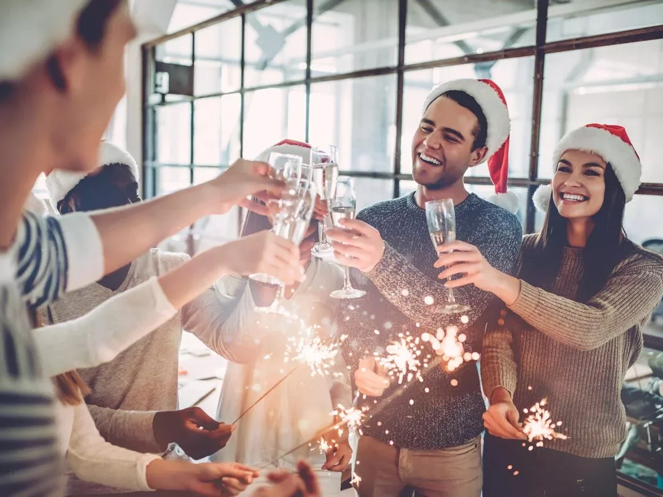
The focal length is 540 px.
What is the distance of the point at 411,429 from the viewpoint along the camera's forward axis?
1.44 metres

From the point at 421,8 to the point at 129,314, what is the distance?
2217 mm

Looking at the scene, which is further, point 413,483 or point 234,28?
point 234,28

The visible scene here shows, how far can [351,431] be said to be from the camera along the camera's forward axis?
5.32 ft

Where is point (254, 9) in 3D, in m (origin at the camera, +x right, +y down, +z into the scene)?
(-0.52, -1.62, 3.67)

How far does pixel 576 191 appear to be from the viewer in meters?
1.34

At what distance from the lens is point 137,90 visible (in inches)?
201

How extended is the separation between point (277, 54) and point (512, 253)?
2622 millimetres

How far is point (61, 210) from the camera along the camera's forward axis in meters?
1.46

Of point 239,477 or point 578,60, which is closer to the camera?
point 239,477

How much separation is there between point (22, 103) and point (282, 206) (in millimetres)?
424

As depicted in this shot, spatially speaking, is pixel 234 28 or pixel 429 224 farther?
pixel 234 28

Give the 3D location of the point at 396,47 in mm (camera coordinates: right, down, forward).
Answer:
(296, -920, 2502)

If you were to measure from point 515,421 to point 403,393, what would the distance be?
304mm

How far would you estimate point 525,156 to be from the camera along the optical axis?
1970 mm

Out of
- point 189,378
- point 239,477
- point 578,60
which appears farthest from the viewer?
point 189,378

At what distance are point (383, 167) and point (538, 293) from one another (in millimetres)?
1927

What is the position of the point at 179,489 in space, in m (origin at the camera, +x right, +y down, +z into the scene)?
(-0.30, 0.48, 1.07)

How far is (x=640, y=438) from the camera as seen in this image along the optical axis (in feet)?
6.13

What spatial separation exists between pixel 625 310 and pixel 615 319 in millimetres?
33

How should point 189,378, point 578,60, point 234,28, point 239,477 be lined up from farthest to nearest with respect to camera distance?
point 234,28
point 189,378
point 578,60
point 239,477

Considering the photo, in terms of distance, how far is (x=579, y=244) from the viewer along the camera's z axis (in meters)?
1.39

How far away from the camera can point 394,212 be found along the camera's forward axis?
1583mm
